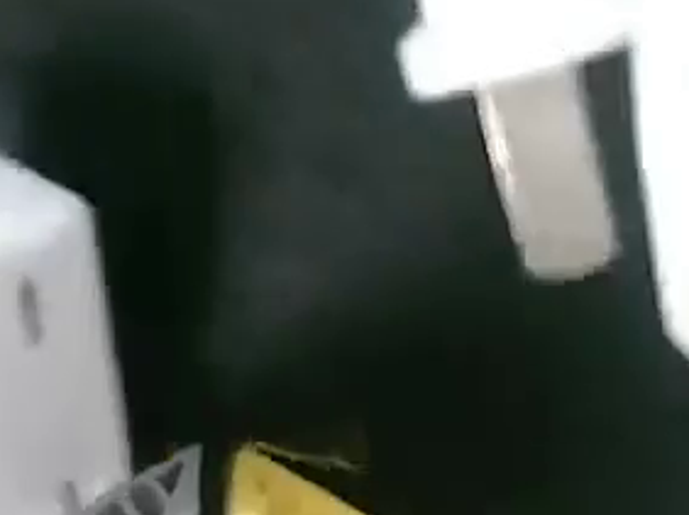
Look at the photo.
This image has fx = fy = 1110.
The 3D distance between the point at [546, 308] and the point at [201, 174] comes to 3.4 centimeters.
From where the picture was taken, the point at [174, 242] is about 10.9 centimeters away.
The distance separating the point at [582, 428] and the point at [306, 357] is roughly 2.7 centimeters.
Looking through the camera, the point at [18, 513] is about 10.7 centimeters away.
The camera is separated from the point at [201, 174] by 10.6 centimeters.
The point at [306, 357] has a depth from the camera of 10.8 centimeters.
